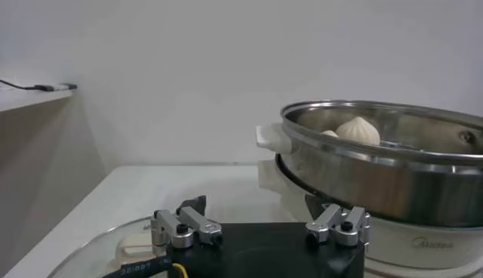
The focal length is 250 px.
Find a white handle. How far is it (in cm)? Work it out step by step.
Location: (274, 140)
Edges: (256, 138), (290, 138)
Apparent size = 290 − 256 = 34 px
Physical size ≈ 4.4 cm
Depth = focal length × physical size / apparent size = 250 × 4.4 / 34 = 32.4 cm
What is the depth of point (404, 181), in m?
0.229
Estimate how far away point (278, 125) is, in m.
0.365
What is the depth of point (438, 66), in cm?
65.4
